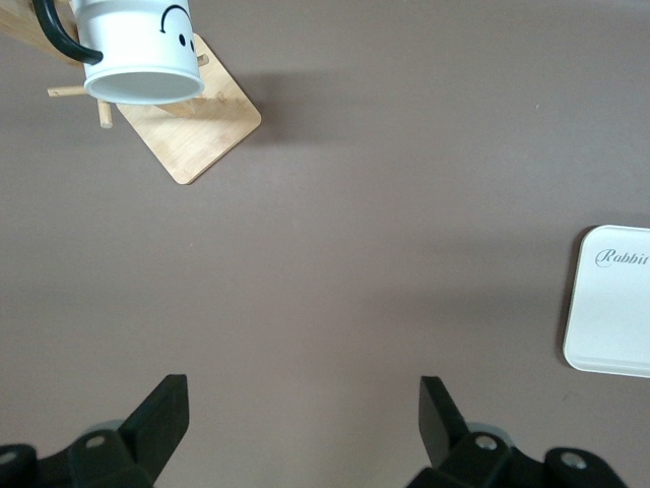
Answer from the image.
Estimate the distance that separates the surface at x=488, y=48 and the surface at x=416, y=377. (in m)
approx. 0.495 metres
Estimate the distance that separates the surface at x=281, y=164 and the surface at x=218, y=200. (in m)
approx. 0.111 metres
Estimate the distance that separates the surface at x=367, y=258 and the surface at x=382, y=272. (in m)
approx. 0.032 metres
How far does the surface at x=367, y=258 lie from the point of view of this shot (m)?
approx. 0.595 metres
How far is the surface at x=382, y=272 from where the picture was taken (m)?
approx. 0.596 metres
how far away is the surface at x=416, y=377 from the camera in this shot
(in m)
approx. 0.613 metres
